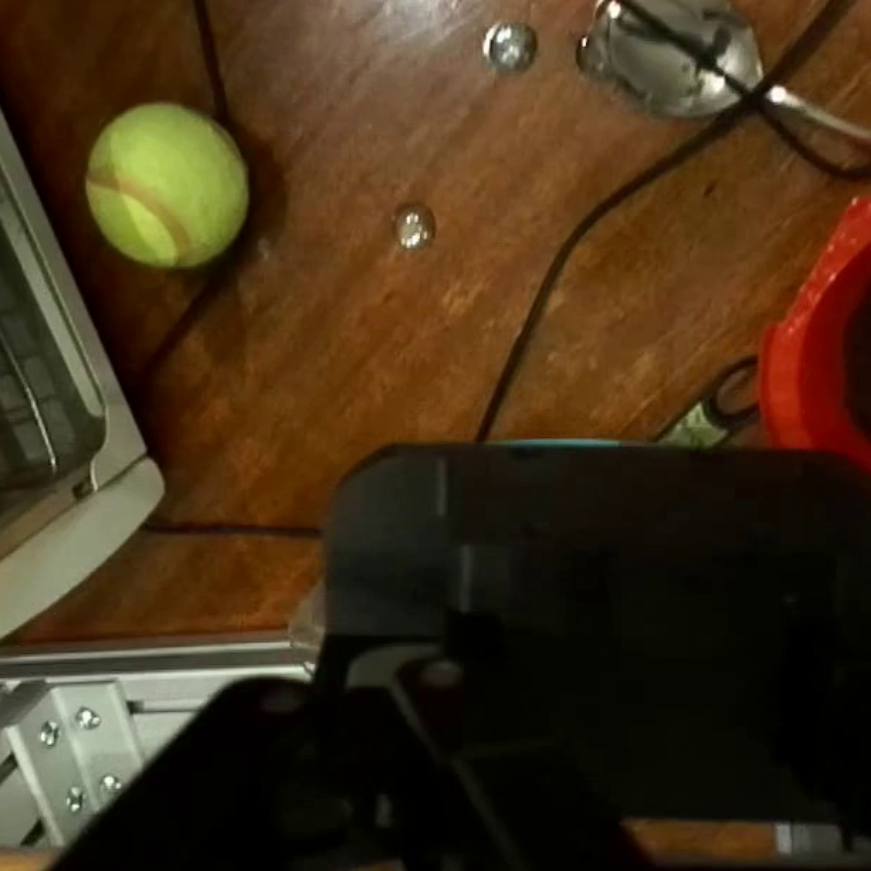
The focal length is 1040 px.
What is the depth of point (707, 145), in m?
0.40
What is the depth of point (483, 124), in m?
0.41
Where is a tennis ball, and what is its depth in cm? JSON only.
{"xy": [168, 172], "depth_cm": 39.3}
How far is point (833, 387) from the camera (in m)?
0.41
